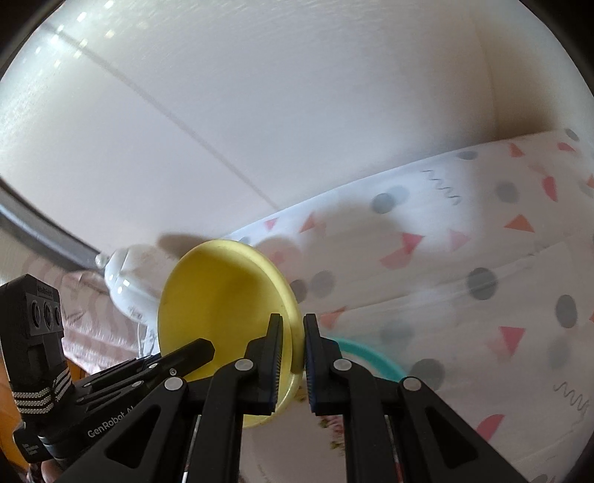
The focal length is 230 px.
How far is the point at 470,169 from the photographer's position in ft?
0.62

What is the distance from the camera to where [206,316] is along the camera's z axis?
6.27 inches

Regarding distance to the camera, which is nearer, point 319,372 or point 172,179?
point 319,372

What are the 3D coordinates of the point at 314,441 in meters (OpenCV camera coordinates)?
(0.019, 0.163, 0.154)

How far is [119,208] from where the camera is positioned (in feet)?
1.10

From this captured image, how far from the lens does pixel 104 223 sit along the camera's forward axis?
1.188ft

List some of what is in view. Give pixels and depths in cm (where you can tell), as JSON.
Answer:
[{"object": "textured wall", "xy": [74, 33]}, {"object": "flowered plate", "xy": [334, 431], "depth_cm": 15.0}, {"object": "patterned cloth", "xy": [482, 260], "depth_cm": 15.1}]

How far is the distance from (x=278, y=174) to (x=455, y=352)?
29.2 centimetres

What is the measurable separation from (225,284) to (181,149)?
0.709ft

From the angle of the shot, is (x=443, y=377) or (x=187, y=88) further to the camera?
(x=187, y=88)

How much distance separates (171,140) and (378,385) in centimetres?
32.5

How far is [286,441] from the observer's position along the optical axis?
0.17m

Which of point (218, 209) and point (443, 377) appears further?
point (218, 209)

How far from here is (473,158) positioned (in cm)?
19.0

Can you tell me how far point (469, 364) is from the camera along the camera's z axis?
0.12 meters

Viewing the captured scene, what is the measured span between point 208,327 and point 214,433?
4.85 inches

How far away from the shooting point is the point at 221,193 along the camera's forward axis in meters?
0.33

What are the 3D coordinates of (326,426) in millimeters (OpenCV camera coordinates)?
(29, 145, 156)
